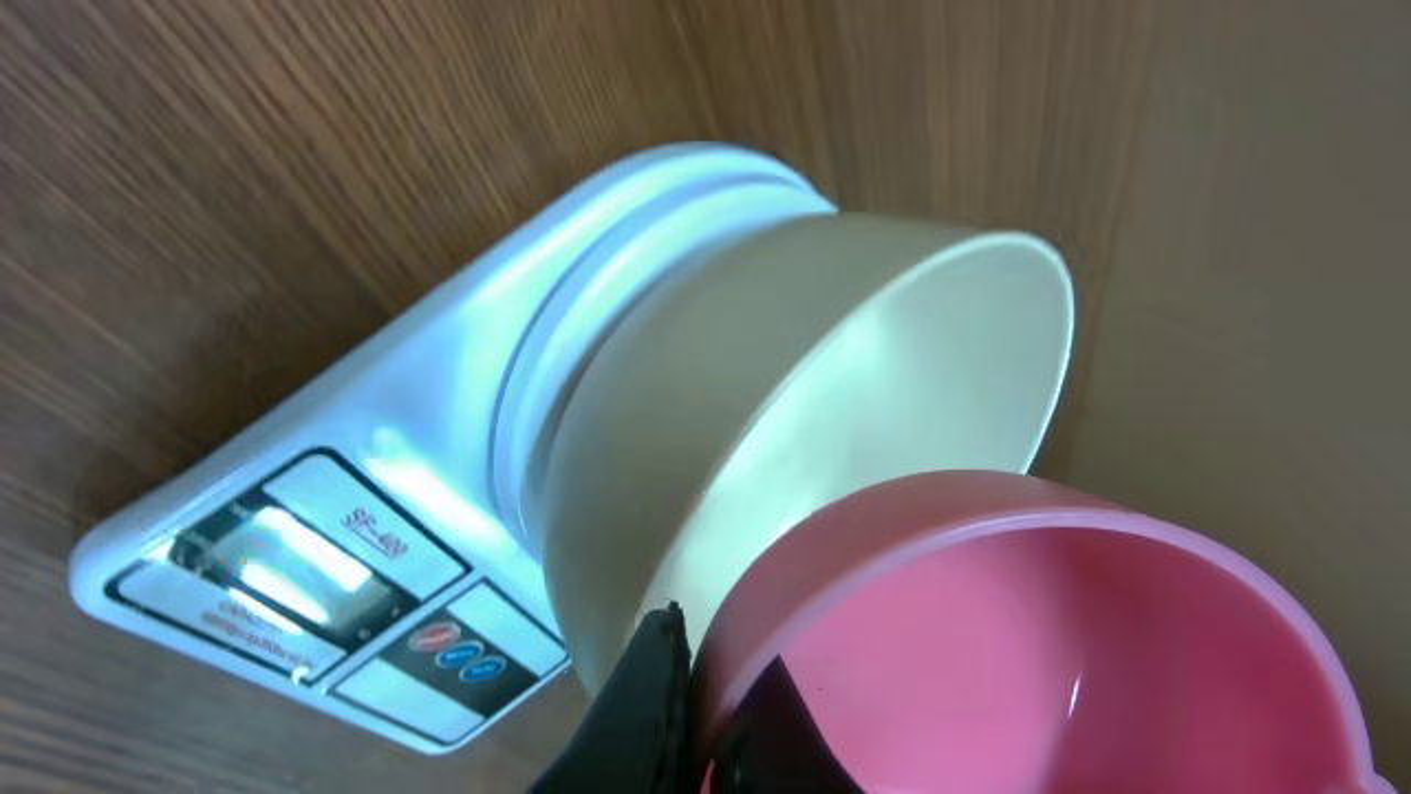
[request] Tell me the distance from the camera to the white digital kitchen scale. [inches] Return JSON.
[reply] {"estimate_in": 7.4}
